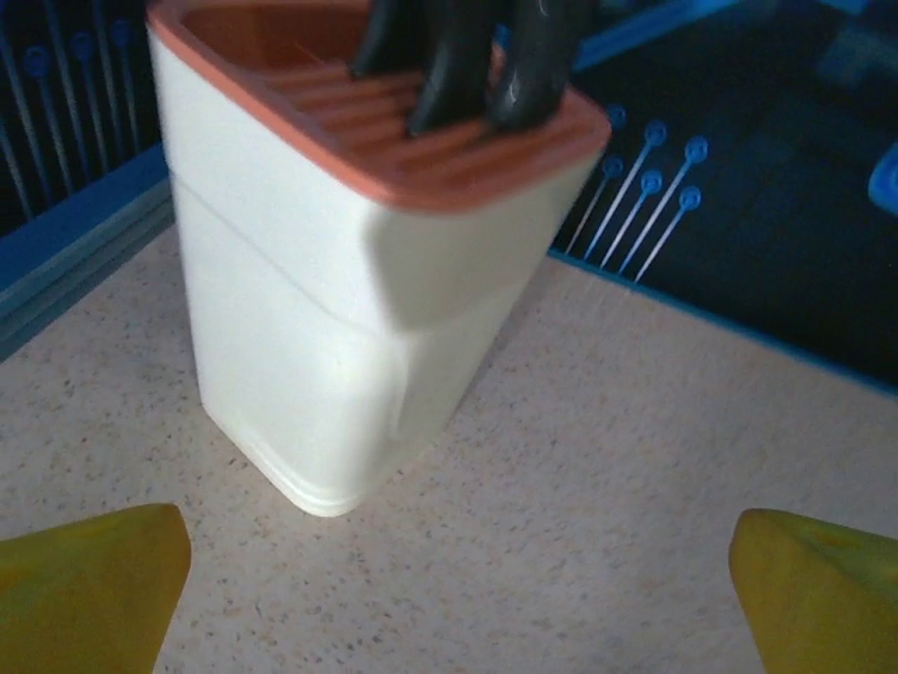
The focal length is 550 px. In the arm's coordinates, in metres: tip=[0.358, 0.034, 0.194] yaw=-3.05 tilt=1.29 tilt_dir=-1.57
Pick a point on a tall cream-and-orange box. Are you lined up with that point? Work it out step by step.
Tall cream-and-orange box: pixel (351, 281)
Going straight down, the gripper lands: below the image
Error right in the image ≈ -0.027 m
Error up in the image ≈ 0.090 m
Image right, in the arm's axes = (cos(yaw), sin(yaw)) = (cos(-3.05), sin(-3.05)) = (-0.996, -0.091)
Image up, in the arm's axes = (-sin(yaw), cos(yaw)) = (0.091, -0.996)
Move = error right · image right + error up · image up = -0.027 · (-0.996, -0.091) + 0.090 · (0.091, -0.996) = (0.035, -0.087) m
New position = tip + move = (0.358, 0.034) + (0.035, -0.087) = (0.393, -0.053) m
Length of the move = √(0.035² + (-0.087)²) = 0.094 m
Lined up (within 0.02 m)? 0.094 ≥ 0.02, so no
